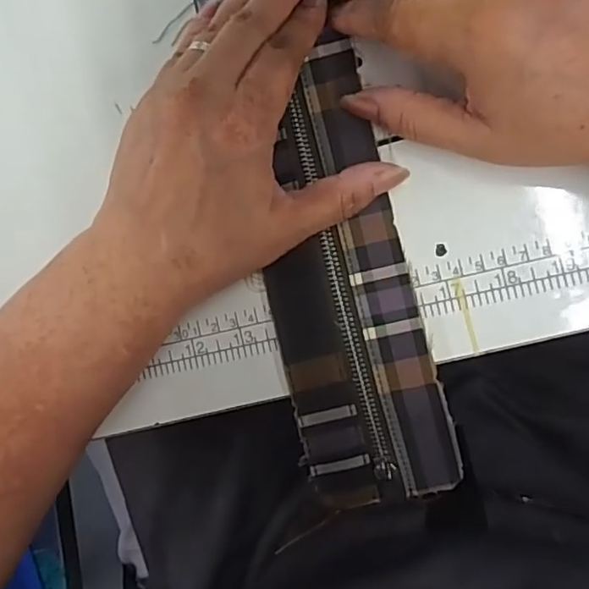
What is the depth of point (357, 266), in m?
0.267
